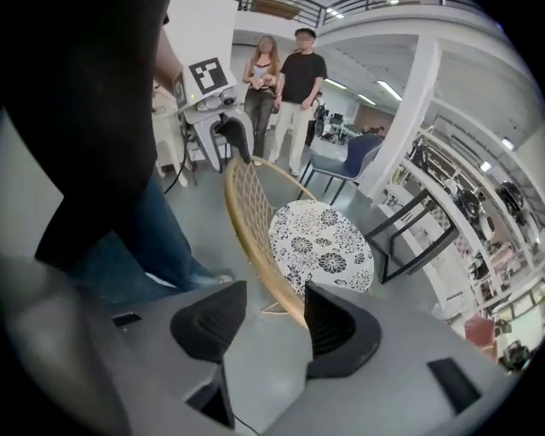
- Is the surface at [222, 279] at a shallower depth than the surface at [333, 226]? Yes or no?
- No
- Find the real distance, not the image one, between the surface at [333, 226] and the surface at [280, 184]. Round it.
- 109 cm
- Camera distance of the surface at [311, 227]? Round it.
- 49 cm
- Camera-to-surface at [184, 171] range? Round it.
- 137 cm
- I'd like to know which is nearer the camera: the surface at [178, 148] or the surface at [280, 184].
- The surface at [178, 148]
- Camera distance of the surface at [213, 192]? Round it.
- 121 cm
